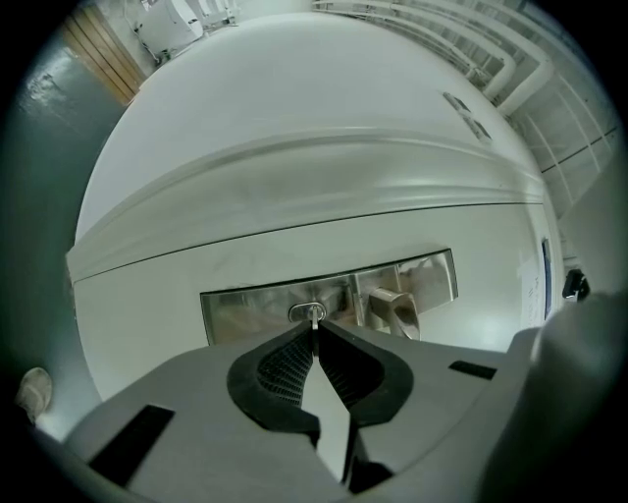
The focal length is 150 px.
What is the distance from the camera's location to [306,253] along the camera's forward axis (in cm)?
15.7

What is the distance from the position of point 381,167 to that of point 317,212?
0.317 feet

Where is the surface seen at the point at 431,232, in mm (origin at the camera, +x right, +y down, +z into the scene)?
(154, -24, 162)

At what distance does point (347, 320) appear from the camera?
0.144 meters

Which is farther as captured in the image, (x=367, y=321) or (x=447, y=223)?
(x=447, y=223)

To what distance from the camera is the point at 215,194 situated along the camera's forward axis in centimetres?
15.1

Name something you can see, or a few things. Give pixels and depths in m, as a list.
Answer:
- oval keyhole [300, 311]: 0.146 m
- lever handle [394, 306]: 0.098 m
- steel lock plate [245, 311]: 0.148 m

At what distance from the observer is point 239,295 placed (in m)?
0.150

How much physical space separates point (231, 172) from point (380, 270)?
20.2 cm

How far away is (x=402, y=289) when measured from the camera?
0.149 m

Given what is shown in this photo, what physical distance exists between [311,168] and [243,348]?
0.557 ft

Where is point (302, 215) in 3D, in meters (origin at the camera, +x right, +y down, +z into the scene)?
(-0.011, -0.038, 0.161)

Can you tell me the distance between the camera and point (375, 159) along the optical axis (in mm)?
154

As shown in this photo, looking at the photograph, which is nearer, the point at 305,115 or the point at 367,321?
the point at 367,321

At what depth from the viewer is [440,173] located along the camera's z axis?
16.0cm

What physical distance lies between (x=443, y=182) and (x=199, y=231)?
33.5 cm

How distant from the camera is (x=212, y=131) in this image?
0.169 m
